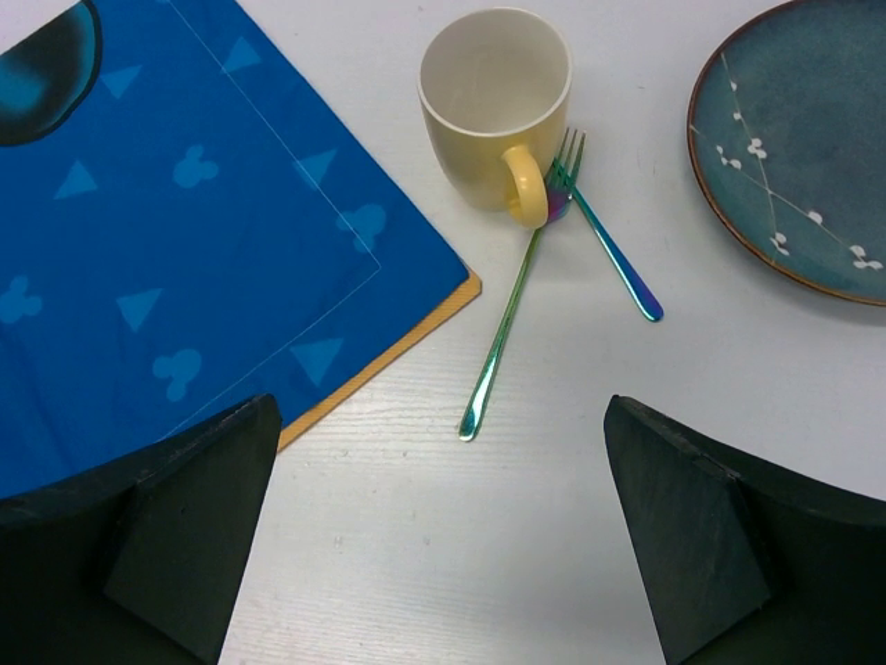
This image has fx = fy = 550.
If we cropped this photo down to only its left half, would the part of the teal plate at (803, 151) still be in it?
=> No
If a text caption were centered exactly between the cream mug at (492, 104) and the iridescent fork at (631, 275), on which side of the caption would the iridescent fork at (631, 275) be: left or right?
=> Right
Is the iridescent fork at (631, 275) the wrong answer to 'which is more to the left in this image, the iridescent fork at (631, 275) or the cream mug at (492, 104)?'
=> Yes
